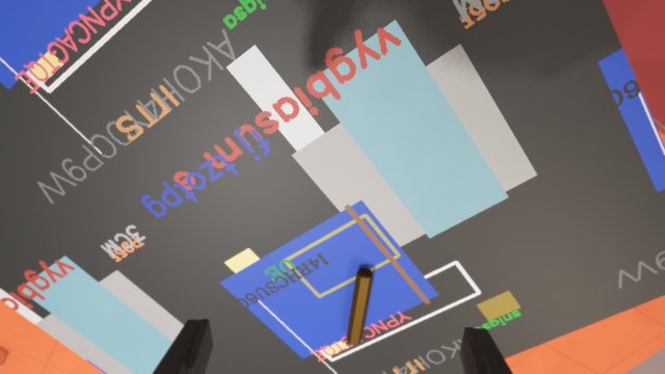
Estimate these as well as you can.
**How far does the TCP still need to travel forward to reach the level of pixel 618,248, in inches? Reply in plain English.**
I'd say 3.9 inches.

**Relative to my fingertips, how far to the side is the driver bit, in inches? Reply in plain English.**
0.5 inches to the right, approximately.

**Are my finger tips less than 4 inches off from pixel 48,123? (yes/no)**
no

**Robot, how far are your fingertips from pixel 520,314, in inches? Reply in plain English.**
I'd put it at 6.7 inches.

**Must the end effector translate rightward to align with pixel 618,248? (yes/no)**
yes

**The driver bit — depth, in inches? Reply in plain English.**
It's 10.2 inches away.

